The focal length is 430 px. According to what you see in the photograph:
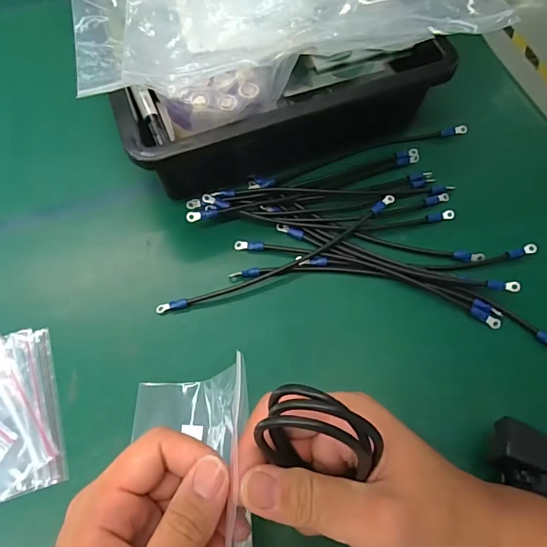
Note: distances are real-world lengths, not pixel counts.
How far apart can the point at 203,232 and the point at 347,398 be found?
22.5cm

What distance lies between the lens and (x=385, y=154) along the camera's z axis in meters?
0.427

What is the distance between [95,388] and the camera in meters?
0.331

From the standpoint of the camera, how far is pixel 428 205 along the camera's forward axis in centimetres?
40.0

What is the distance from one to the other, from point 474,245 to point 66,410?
359 millimetres

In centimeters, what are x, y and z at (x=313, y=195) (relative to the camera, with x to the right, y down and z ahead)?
(3.7, -7.2, 40.2)

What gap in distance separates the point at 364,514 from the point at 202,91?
12.06 inches

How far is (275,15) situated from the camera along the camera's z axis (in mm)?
367

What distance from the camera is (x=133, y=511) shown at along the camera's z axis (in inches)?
7.98

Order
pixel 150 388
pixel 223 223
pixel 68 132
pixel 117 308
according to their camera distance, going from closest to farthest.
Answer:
pixel 150 388
pixel 117 308
pixel 223 223
pixel 68 132

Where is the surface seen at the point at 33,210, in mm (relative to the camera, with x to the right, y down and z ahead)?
(-225, -59, 406)

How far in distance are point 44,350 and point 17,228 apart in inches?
5.06

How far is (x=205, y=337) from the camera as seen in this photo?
0.351m

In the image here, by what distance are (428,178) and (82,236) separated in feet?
1.066

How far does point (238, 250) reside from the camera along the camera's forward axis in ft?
1.256

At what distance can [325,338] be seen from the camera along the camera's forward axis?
0.344 metres

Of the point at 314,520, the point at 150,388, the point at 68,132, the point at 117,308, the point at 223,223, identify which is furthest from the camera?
the point at 68,132

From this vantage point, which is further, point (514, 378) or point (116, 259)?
point (116, 259)

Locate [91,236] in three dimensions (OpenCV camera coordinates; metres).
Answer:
(-0.166, -0.033, 0.392)

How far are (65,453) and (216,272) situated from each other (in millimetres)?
179

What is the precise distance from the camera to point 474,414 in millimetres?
318

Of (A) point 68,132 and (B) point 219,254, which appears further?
(A) point 68,132

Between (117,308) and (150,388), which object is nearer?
(150,388)
